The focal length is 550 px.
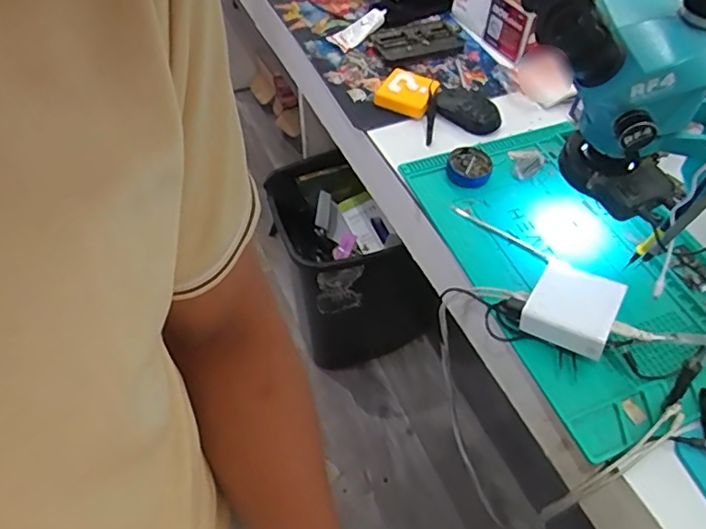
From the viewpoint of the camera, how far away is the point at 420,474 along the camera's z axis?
49.31 inches

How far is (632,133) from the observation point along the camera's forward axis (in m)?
0.451

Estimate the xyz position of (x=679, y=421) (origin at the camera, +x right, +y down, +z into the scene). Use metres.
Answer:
(0.316, 0.152, 0.523)

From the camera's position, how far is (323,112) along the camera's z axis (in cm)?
95.5

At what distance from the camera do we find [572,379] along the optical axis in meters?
0.561

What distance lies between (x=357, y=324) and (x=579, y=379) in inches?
40.39

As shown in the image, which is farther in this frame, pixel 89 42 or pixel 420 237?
pixel 420 237

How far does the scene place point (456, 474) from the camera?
123.5 cm

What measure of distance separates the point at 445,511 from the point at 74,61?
1232 mm

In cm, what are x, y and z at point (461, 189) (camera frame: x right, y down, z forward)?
(14.6, -10.0, 72.4)

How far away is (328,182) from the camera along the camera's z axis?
1.237 metres

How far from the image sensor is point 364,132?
0.806 m

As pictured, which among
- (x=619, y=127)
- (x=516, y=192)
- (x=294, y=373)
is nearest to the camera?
(x=294, y=373)

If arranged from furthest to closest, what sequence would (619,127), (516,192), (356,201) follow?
(356,201) → (516,192) → (619,127)

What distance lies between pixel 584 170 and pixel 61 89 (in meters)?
0.523

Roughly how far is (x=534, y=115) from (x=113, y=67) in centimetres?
74.1

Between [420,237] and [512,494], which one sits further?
[512,494]

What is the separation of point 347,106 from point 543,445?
1.768 ft

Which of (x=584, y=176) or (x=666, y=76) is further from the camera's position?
(x=584, y=176)

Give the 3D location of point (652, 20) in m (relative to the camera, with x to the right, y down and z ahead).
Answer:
(0.246, -0.201, 0.444)

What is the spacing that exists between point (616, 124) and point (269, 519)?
41.7 centimetres

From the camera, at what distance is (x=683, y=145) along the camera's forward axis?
527mm

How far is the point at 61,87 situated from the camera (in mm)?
158
